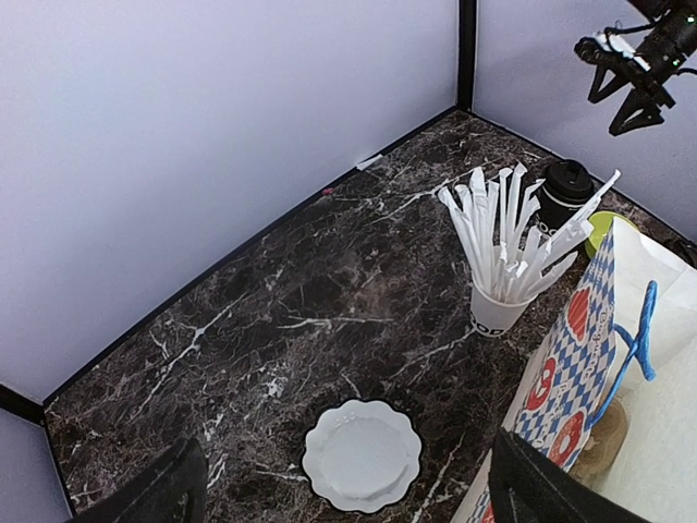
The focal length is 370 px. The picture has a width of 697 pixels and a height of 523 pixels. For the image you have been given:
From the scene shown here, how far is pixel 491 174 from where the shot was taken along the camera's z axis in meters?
0.67

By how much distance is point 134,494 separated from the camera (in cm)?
6.0

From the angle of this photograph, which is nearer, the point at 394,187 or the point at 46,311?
the point at 46,311

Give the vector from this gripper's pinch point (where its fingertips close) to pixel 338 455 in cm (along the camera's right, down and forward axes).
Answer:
(-0.4, 18.0, 31.9)

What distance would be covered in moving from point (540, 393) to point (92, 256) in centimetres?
59.2

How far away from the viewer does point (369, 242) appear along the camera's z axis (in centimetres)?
61.7

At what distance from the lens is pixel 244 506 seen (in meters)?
0.39

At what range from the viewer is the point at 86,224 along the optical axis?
0.45 metres

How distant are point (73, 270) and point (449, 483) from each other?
1.947ft

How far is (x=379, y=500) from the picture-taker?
37.0 cm

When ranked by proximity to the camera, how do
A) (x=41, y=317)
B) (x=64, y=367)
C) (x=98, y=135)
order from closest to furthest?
(x=98, y=135) < (x=41, y=317) < (x=64, y=367)

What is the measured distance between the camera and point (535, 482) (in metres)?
0.07

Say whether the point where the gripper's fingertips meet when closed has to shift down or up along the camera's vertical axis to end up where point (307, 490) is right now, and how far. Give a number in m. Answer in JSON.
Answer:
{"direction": "down", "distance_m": 0.225}

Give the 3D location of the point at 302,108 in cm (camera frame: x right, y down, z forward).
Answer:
(-6.3, -25.9, 59.2)

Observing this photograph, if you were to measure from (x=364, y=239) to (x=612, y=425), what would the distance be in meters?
0.47

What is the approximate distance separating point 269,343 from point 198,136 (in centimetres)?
32.1

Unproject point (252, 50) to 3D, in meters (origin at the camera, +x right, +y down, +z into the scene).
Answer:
(-0.127, -0.308, 0.474)

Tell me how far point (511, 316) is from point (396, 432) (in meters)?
0.20

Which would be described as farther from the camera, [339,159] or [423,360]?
[339,159]

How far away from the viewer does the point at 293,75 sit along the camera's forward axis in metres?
0.54

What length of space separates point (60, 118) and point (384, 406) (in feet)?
1.75

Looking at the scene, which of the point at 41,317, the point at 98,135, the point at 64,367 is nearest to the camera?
the point at 98,135

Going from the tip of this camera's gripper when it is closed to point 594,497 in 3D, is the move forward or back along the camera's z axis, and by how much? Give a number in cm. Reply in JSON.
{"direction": "back", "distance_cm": 3.9}

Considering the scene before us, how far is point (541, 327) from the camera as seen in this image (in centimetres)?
47.7

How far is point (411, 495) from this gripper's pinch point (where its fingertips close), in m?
0.37

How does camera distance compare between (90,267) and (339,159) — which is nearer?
(90,267)

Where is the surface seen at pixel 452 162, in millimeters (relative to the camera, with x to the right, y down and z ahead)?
(227, -200, 710)
